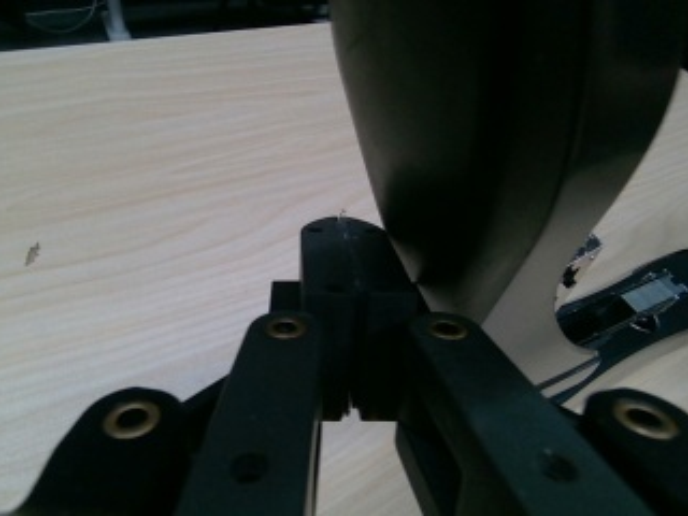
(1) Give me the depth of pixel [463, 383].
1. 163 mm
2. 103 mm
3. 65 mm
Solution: 3
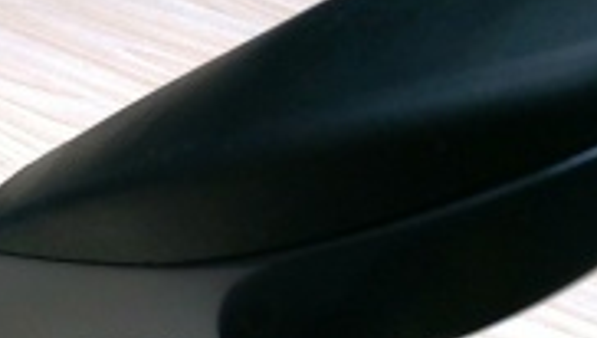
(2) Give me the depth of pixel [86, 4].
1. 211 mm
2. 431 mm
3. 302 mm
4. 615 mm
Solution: 2
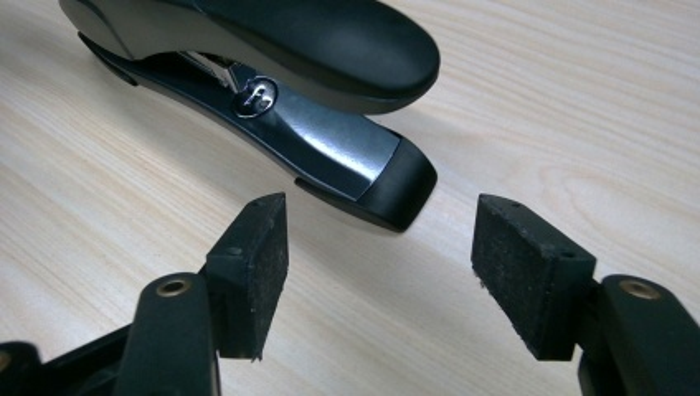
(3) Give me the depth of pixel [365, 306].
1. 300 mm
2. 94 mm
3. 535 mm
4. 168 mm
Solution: 4
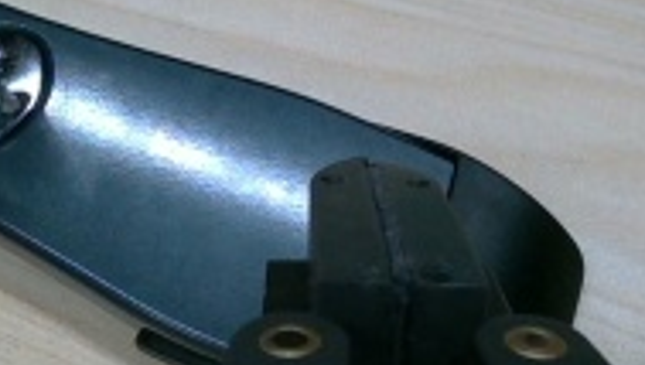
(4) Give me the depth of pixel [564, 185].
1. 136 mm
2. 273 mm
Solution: 1
